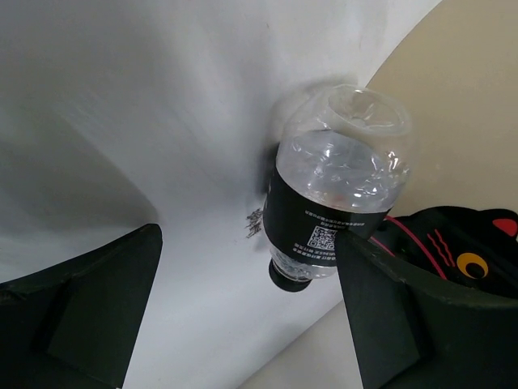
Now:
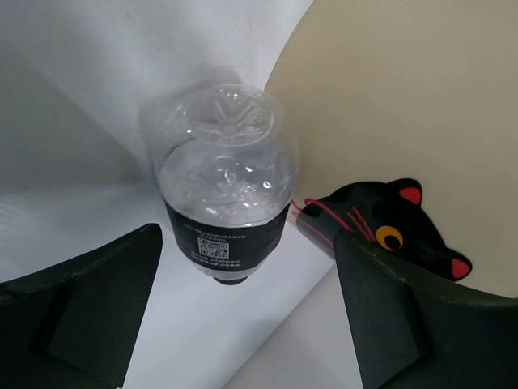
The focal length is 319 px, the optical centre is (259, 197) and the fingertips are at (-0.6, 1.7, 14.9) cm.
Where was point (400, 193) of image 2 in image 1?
[493, 222]
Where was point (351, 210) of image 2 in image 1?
[432, 232]
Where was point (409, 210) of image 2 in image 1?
[499, 240]
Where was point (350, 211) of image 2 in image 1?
[430, 234]
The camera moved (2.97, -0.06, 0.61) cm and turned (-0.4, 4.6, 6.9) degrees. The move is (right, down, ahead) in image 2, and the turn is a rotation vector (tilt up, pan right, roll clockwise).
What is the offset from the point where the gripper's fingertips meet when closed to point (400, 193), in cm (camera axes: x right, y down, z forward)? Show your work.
Match in image 1: (493, 222)
Lens distortion: small
With the camera's turn undone = (493, 222) rotated by (0.4, -4.6, -6.9) degrees = (457, 193)
Parallax in x = 457 - 400 = 57 px
Pixels from centre = 457 - 259 = 198 px
Depth = (focal length * move right - pixels from centre * move ahead) / parallax = (319 * 2.97 - 198 * 0.61) / 57 = (947.43 - 120.78) / 57 = 826.65 / 57 = 14.5 cm
Right of the camera = (x - centre x) * depth / focal length = (400 - 259) * 14.5 / 319 = 6.4 cm
Down from the camera = (y - centre y) * depth / focal length = (193 - 197) * 14.5 / 319 = -0.2 cm
Offset = (right, down, depth) - fingertips = (6.4, -0.2, 14.5) - (-0.6, 1.7, 14.9) = (7.0, -1.9, -0.4) cm
If I closed now, would that point be between the fingertips? no
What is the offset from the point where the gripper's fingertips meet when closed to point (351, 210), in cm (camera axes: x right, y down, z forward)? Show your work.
Match in image 1: (432, 232)
Lens distortion: small
With the camera's turn undone = (432, 232) rotated by (0.4, -4.6, -6.9) degrees = (403, 210)
Parallax in x = 403 - 351 = 52 px
Pixels from centre = 403 - 259 = 144 px
Depth = (focal length * move right - pixels from centre * move ahead) / parallax = (319 * 2.97 - 144 * 0.61) / 52 = (947.43 - 87.84) / 52 = 859.59 / 52 = 16.5 cm
Right of the camera = (x - centre x) * depth / focal length = (351 - 259) * 16.5 / 319 = 4.8 cm
Down from the camera = (y - centre y) * depth / focal length = (210 - 197) * 16.5 / 319 = 0.7 cm
Offset = (right, down, depth) - fingertips = (4.8, 0.7, 16.5) - (-0.6, 1.7, 14.9) = (5.4, -1.0, 1.6) cm
If I closed now, would that point be between the fingertips? no
